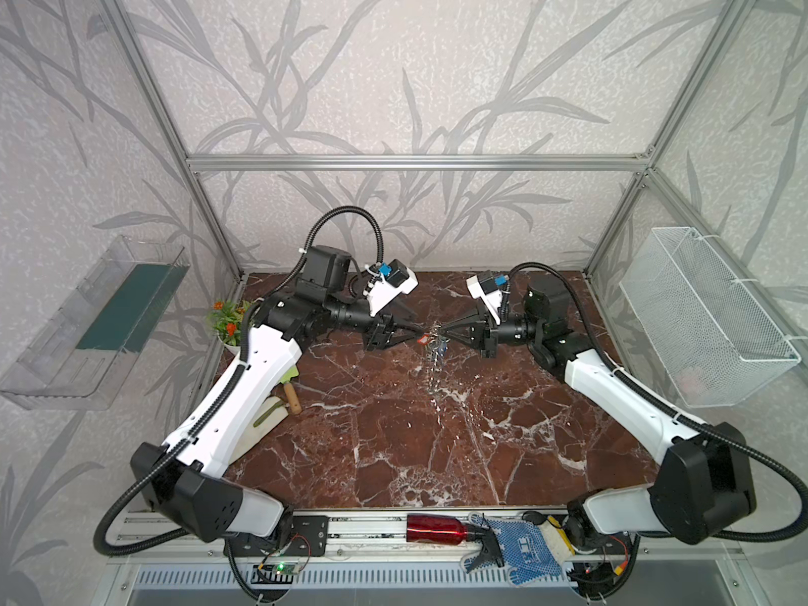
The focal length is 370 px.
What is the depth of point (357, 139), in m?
0.95
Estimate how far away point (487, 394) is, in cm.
96.1
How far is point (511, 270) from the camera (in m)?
0.67
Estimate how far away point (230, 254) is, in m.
1.19
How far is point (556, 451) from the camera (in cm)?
86.5
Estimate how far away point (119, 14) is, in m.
0.72
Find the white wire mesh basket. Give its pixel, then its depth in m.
(713, 352), 0.780 m
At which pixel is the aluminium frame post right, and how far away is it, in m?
(732, 12), 0.724 m
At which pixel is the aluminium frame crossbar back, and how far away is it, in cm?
(606, 162), 97.7 cm
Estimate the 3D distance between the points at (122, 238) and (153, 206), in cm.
14.3
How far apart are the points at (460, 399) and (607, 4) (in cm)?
90.5
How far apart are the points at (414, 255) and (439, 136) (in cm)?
40.0
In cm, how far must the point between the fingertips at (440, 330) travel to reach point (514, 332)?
13.6
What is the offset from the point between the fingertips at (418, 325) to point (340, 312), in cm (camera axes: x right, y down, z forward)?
-12.7, -2.5, -7.9
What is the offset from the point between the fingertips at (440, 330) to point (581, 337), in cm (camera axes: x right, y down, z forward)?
22.4, 0.5, -9.1
